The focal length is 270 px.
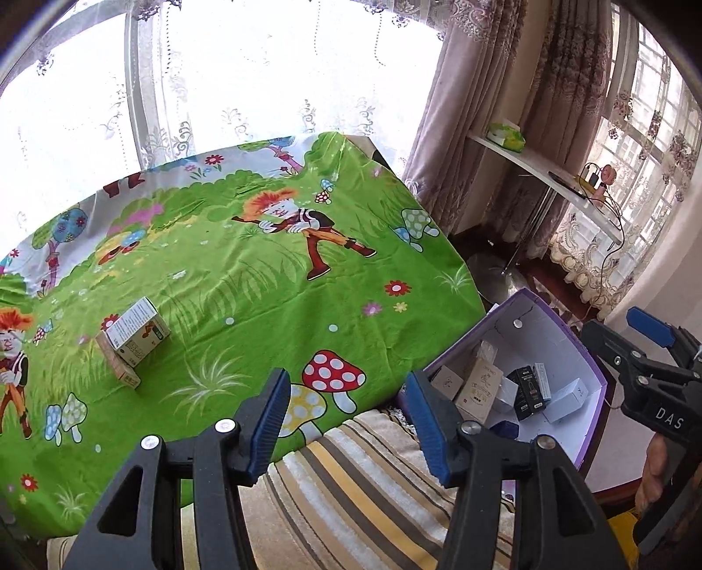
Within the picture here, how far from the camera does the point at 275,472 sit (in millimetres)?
175

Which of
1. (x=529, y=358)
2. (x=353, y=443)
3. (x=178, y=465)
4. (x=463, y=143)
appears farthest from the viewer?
(x=463, y=143)

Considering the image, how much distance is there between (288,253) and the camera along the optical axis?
1.245 feet

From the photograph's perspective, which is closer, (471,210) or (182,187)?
(182,187)

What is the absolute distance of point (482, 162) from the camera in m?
1.04

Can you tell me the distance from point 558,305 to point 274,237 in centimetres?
177.3

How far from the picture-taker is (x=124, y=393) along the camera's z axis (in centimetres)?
21.5

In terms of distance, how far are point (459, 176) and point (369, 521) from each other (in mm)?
1178

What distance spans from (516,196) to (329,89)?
1.25 m

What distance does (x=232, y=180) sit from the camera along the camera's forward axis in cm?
49.9

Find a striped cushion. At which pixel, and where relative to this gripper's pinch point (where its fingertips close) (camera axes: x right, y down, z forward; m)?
(373,495), offset (0.018, 0.091, 0.014)

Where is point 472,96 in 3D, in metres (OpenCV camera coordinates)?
(0.429, -0.706, 0.644)

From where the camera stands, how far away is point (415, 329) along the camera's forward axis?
1.036 feet

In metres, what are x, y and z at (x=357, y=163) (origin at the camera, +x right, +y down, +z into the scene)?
(0.021, -0.250, 0.438)

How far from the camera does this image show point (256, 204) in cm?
46.3

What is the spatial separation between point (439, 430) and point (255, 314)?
270mm

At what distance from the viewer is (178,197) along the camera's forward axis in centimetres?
44.8

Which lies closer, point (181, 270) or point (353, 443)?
point (353, 443)

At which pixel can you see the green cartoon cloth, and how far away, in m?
(245, 272), 0.348 m
